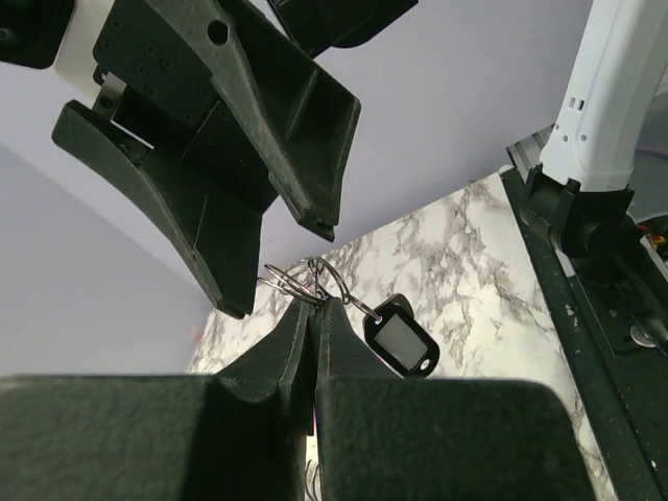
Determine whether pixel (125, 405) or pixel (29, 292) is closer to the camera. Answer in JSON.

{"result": "pixel (125, 405)"}

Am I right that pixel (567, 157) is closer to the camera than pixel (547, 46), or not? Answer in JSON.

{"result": true}

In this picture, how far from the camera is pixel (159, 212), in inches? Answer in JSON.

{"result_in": 6.6}

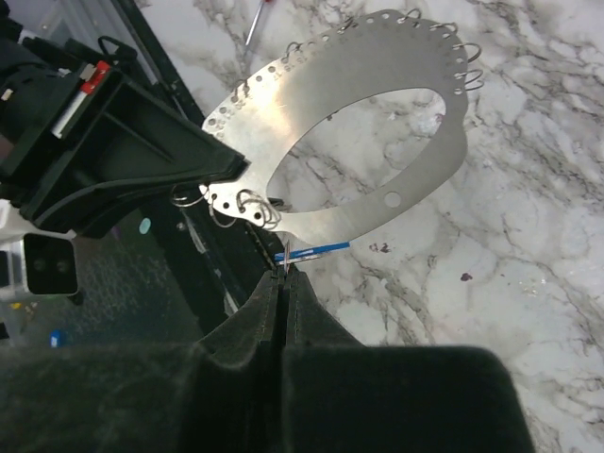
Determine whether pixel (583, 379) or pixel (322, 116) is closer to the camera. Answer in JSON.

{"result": "pixel (322, 116)"}

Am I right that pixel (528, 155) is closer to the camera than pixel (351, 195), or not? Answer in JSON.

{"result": true}

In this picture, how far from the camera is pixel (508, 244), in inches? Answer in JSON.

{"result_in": 12.8}

